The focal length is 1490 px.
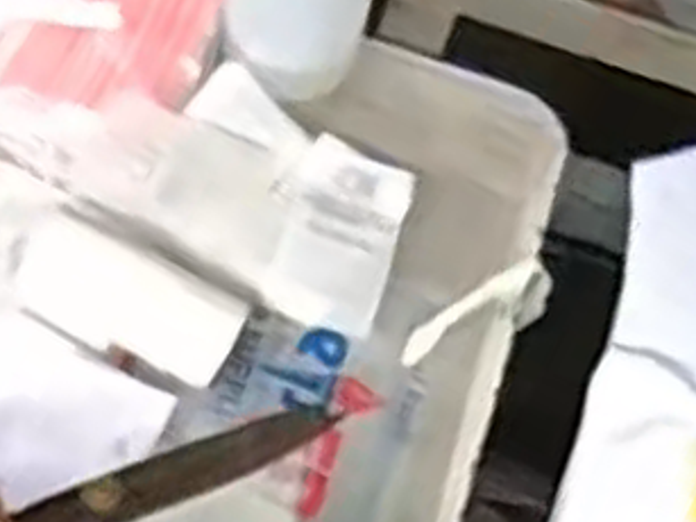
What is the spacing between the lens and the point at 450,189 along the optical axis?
2.501 ft

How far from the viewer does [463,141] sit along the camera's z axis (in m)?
0.772

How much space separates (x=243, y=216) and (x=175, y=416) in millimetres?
105

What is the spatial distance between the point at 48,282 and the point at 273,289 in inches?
4.26

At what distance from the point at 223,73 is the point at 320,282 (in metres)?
0.119

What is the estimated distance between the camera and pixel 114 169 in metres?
0.719

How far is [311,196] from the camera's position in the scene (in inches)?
29.31

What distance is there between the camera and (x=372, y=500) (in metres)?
0.693

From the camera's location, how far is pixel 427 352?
73.0cm

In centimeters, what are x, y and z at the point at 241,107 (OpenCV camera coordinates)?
(-5.4, -7.8, 75.1)

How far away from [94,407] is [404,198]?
0.193 metres

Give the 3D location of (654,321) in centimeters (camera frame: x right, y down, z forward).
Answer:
(15.1, 2.9, 75.2)

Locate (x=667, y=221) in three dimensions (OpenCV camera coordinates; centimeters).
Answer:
(16.2, -2.1, 77.5)

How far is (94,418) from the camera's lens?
2.228 feet

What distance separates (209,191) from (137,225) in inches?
1.58

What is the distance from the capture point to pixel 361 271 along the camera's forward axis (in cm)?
73.7

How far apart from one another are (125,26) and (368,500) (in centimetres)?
26.2

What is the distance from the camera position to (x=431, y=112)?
0.776 m
